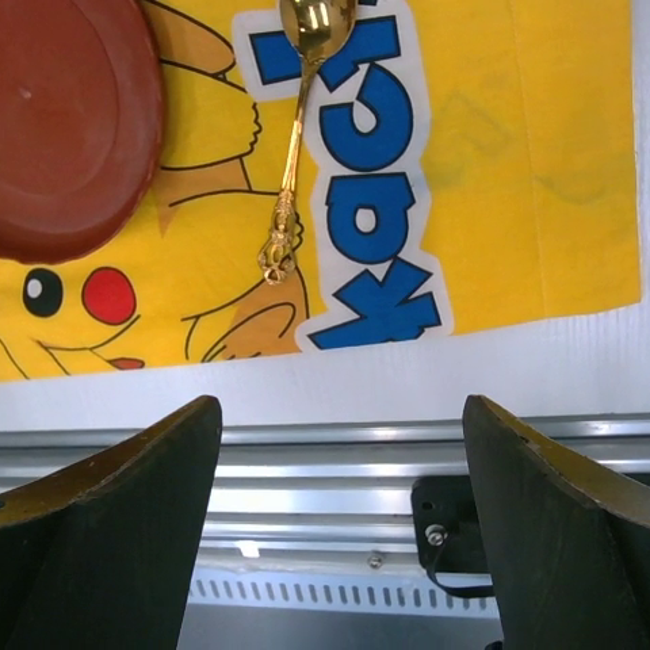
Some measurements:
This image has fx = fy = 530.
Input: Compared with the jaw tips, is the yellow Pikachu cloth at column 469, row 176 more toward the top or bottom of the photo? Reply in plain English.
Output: The yellow Pikachu cloth at column 469, row 176 is nearer the top of the photo than the jaw tips.
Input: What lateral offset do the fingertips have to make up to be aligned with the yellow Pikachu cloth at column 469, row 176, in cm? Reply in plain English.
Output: Probably 5.9 cm to the right.
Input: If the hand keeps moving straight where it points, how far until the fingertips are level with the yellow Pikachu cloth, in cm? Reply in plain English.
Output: Approx. 13.6 cm.
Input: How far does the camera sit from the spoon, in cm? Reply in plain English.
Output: It's about 22.5 cm away.
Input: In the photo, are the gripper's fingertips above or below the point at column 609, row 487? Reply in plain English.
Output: In the photo, the gripper's fingertips are above the point at column 609, row 487.
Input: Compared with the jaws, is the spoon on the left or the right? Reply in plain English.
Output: That's left.
